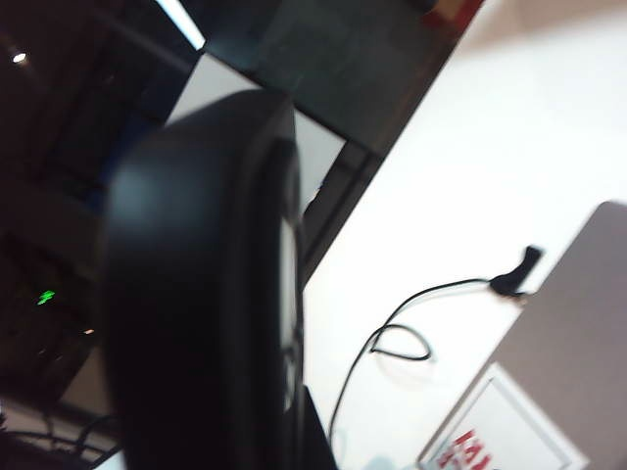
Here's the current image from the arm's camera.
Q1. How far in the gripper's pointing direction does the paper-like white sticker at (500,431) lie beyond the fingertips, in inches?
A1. 4.3 in.

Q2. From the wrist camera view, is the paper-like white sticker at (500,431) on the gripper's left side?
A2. no

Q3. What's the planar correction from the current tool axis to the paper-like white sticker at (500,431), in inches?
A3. Right by 4.6 in and down by 6.5 in.

